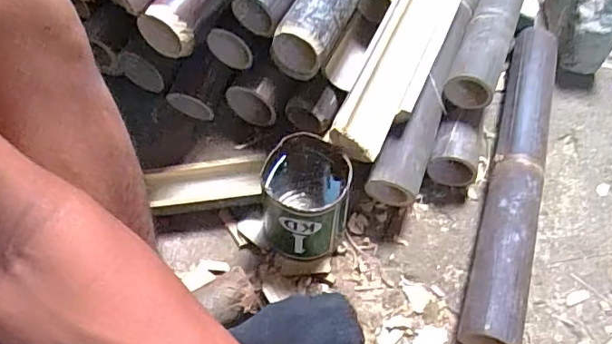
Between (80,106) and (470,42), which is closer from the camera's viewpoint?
(80,106)

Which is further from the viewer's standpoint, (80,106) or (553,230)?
(553,230)

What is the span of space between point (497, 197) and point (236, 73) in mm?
379

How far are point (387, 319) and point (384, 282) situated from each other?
0.04m

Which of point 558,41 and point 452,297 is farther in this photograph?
point 558,41

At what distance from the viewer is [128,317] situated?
285 millimetres

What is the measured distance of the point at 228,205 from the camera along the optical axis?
0.64 meters

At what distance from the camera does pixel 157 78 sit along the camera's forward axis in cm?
71.1

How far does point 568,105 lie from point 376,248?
369 mm

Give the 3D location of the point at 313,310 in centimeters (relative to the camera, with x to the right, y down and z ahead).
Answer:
(0.8, 13.7, 50.0)

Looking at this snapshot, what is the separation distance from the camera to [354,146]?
1.865 ft

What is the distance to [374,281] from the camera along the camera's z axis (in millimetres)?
607

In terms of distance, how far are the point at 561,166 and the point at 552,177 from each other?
1.05 inches

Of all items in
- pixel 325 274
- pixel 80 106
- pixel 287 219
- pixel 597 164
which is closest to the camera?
pixel 80 106

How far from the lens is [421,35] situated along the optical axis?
2.141 ft

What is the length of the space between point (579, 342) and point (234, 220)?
0.43 meters

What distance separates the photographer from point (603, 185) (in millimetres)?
650

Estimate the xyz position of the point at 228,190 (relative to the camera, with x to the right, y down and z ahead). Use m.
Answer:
(-0.101, 0.024, 0.675)

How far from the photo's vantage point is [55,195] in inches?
11.15

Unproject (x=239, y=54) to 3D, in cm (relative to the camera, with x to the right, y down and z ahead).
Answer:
(-8.6, -15.5, 67.4)

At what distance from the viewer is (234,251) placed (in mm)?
636

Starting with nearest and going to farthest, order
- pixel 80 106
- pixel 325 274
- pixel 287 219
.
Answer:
1. pixel 80 106
2. pixel 287 219
3. pixel 325 274
